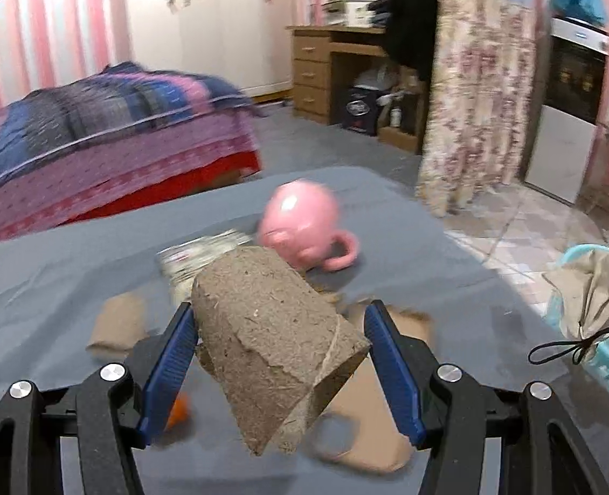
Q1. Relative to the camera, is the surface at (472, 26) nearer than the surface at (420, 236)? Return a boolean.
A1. false

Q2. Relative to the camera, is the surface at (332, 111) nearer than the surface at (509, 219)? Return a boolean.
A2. false

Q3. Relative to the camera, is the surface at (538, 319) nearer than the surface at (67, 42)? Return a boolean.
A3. true

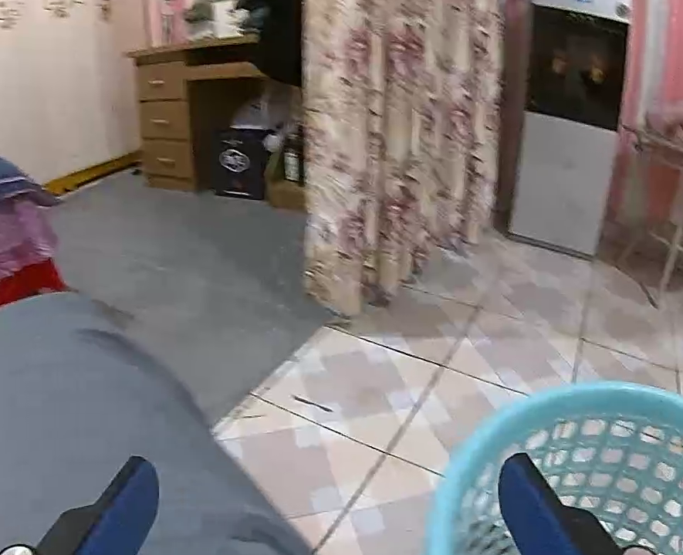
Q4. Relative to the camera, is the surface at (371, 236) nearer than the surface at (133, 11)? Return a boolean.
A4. true

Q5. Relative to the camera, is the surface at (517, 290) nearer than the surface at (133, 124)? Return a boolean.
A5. true

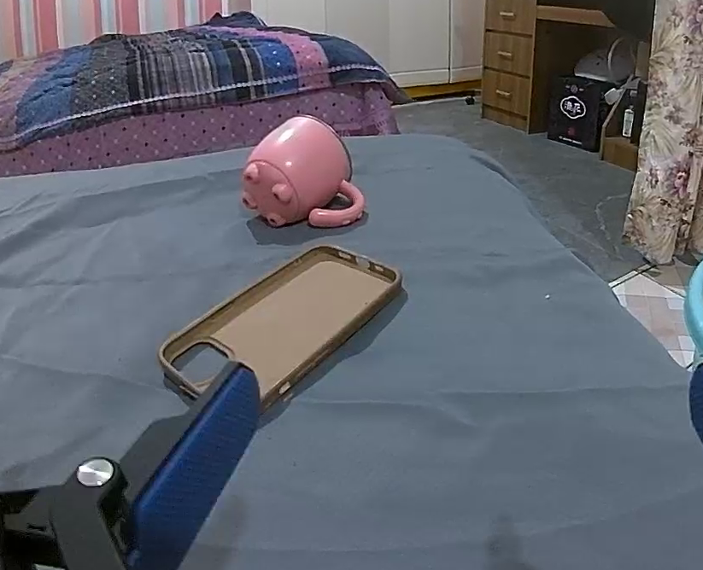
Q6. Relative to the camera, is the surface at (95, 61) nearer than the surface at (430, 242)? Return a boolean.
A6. false

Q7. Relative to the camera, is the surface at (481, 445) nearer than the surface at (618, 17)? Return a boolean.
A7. true

